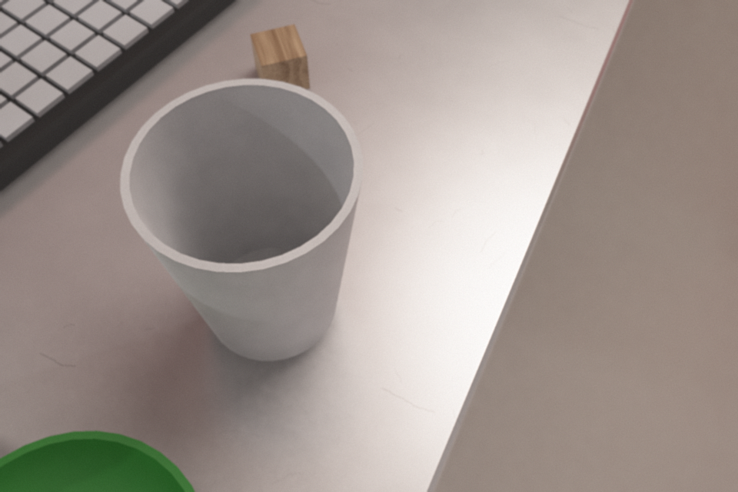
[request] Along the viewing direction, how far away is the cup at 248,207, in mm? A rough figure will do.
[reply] 328 mm
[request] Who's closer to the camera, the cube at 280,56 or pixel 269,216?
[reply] pixel 269,216
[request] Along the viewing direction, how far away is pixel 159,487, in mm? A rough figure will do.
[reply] 285 mm
